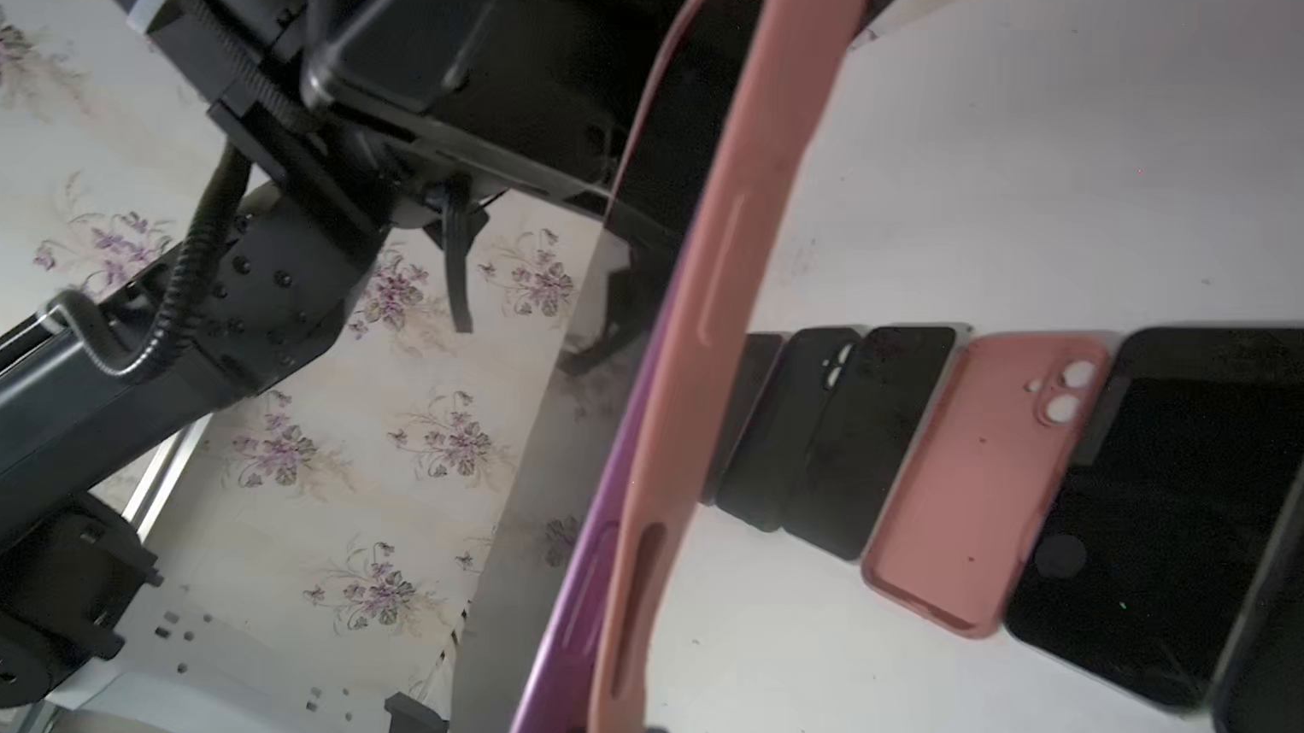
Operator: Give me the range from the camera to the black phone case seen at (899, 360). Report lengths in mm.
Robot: The camera is 369 millimeters from the black phone case seen at (899, 360).
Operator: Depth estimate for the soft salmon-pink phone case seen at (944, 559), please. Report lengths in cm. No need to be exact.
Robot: Estimated at 30 centimeters.
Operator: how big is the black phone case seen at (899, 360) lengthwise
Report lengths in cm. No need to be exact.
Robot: Maybe 15 centimeters.
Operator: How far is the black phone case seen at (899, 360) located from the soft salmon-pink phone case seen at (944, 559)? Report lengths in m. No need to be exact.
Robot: Around 0.13 meters.
